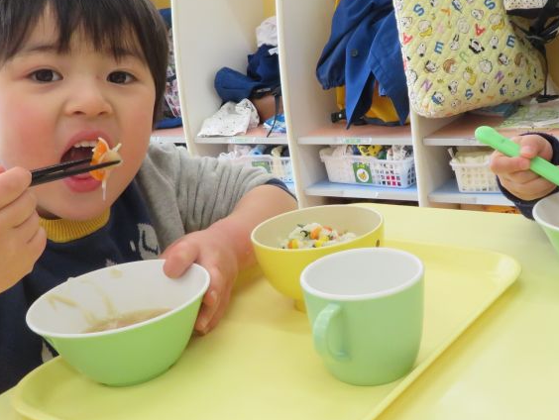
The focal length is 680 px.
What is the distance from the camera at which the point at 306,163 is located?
2573 mm

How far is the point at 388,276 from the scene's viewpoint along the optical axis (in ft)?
2.09

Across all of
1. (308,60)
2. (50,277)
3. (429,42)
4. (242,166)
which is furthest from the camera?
(308,60)

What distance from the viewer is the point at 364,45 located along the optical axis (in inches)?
88.9

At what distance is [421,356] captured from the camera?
588mm

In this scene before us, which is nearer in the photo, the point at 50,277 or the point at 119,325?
the point at 119,325

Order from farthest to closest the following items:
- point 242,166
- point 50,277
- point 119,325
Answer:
point 242,166
point 50,277
point 119,325

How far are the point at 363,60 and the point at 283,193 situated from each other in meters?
1.33

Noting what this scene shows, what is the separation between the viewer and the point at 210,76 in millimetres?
2838

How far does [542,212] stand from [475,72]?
1346 mm

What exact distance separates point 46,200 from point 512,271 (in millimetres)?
562

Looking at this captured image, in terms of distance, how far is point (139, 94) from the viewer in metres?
0.87

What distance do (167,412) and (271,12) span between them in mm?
2693

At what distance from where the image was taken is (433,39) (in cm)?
196

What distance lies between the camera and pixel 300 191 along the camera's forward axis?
259 cm

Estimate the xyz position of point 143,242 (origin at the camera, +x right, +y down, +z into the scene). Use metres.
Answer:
(-0.20, 0.05, 1.00)

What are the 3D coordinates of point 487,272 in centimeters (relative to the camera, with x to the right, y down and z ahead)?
(24, 7, 75)

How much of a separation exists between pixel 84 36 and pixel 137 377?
428mm

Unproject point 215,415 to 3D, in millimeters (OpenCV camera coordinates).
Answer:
(-52, 169, 563)

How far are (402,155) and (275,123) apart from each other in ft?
1.92

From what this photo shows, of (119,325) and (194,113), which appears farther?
(194,113)

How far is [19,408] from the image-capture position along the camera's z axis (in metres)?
0.60

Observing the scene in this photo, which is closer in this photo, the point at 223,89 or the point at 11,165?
the point at 11,165
